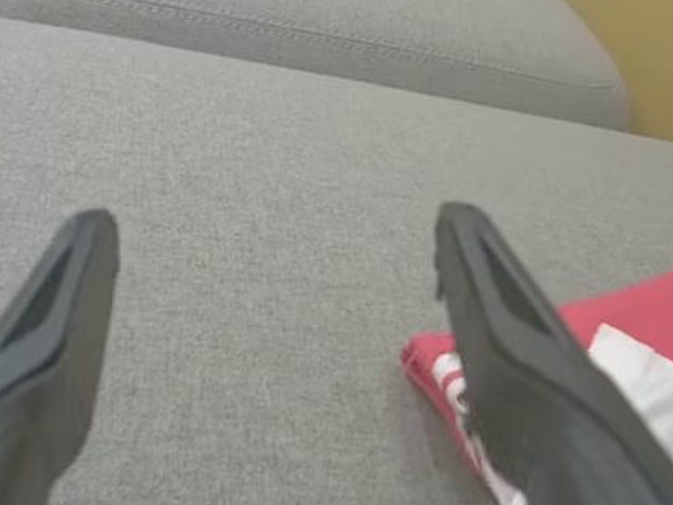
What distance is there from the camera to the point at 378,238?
12.14 inches

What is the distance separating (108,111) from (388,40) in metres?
0.310

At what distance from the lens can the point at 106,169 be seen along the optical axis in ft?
0.962

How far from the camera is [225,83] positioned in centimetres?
39.1

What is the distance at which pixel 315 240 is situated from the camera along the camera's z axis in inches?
11.63

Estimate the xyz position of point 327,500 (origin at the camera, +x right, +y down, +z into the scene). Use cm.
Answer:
(-0.3, 6.4, 21.7)

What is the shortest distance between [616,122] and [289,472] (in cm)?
56.0

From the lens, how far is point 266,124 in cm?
35.9

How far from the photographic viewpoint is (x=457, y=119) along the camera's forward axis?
43.1cm

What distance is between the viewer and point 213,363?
23.7 centimetres

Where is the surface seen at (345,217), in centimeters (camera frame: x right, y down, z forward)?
(0.3, -1.4, 31.3)

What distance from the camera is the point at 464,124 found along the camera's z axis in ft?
1.406

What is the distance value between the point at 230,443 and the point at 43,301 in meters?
0.137

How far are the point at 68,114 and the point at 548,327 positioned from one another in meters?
0.273

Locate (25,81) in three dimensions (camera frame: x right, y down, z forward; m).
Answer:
(-0.133, -0.073, 0.329)

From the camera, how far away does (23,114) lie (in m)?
0.308
